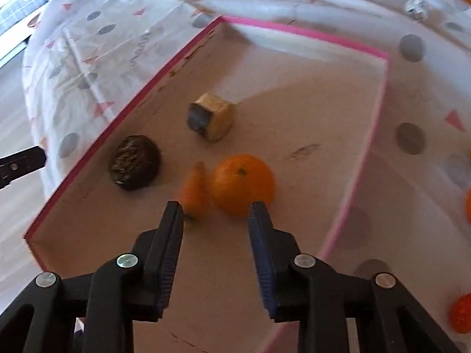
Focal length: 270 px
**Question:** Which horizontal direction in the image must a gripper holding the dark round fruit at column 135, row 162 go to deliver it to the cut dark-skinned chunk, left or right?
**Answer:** right

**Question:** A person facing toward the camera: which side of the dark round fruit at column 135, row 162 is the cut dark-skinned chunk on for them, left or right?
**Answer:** left

